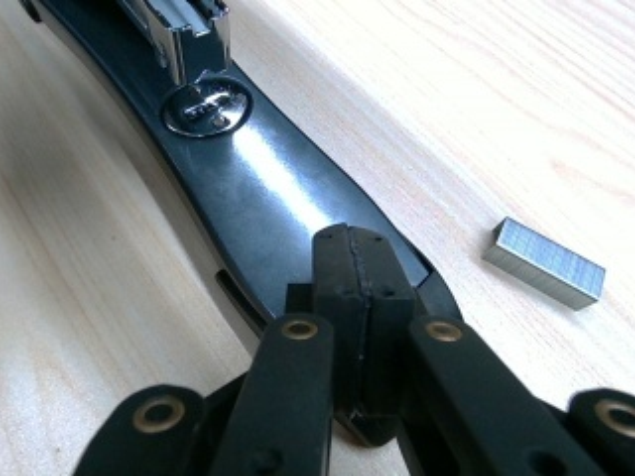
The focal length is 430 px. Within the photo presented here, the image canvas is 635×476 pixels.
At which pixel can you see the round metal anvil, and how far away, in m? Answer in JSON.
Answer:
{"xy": [207, 108], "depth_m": 0.134}

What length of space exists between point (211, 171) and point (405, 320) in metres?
0.076

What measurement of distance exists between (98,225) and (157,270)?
0.024 m

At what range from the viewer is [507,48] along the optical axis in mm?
193

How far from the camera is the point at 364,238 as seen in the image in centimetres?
9.3

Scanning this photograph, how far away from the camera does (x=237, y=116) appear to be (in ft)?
0.443

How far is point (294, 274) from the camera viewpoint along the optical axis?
4.48 inches

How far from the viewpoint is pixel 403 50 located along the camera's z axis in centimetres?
18.3

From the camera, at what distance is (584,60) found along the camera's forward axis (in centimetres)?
19.6

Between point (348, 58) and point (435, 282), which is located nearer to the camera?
point (435, 282)

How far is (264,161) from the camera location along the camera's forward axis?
0.422 feet

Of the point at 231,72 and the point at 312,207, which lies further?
the point at 231,72

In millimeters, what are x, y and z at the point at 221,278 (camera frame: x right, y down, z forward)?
(-27, 11, 121)

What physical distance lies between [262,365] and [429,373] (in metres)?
0.024

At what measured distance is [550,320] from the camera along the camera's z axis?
0.134 metres

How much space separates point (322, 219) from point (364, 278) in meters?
0.046

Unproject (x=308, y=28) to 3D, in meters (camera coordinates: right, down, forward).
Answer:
(-0.004, -0.088, 0.181)

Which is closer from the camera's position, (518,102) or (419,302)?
(419,302)

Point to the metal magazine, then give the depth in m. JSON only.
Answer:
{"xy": [187, 30], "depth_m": 0.108}
